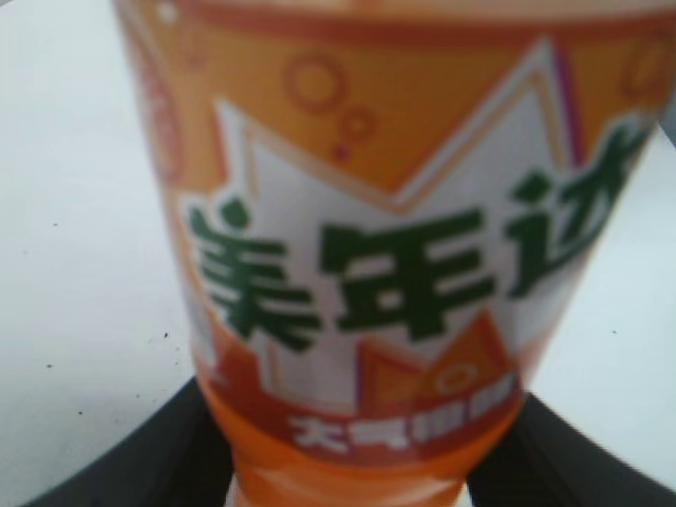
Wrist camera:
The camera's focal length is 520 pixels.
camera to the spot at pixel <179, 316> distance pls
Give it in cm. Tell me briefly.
Somewhere near 21.8 cm.

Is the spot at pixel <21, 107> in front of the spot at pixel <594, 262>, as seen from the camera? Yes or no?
No.

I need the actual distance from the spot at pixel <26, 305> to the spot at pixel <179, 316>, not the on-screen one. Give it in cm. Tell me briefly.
~6.3 cm

